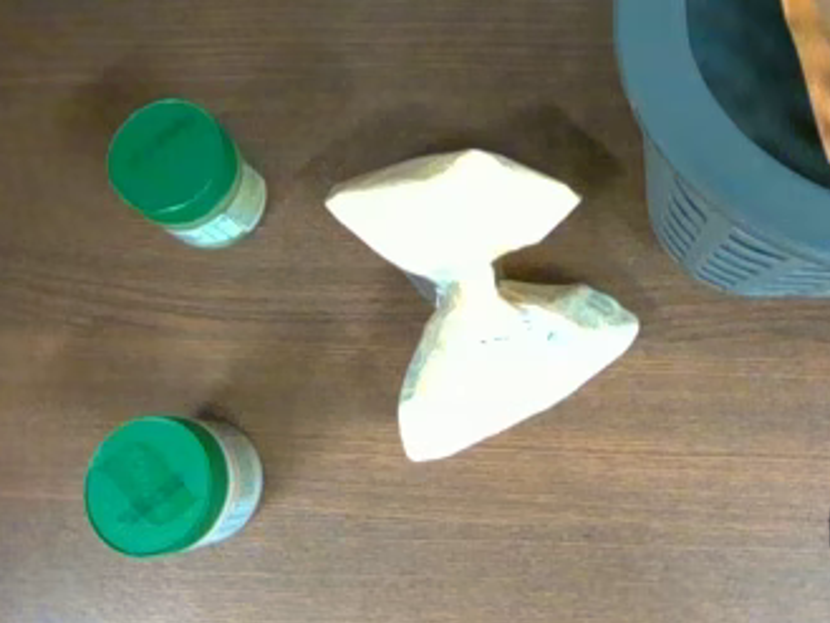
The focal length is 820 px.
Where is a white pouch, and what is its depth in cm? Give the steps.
Pixel: (445, 210)
Opposite edges: (444, 154), (531, 415)
Span in pixels = sqrt((531 - 444)**2 + (415 - 154)**2) = 275 px
Physical span ~ 14.6 cm
Distance = focal length * physical span / span in pixels = 820 * 14.6 / 275 = 43.5 cm
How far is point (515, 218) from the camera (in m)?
0.450
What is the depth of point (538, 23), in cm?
53.3
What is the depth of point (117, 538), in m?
0.390
